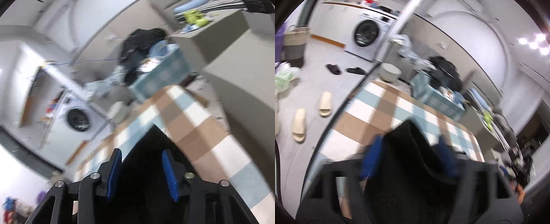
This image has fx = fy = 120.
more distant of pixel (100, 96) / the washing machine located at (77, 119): the washing machine located at (77, 119)
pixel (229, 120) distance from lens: 28 cm
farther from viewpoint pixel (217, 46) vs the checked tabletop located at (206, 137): pixel (217, 46)
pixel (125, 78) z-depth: 108 cm
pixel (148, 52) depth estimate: 119 cm
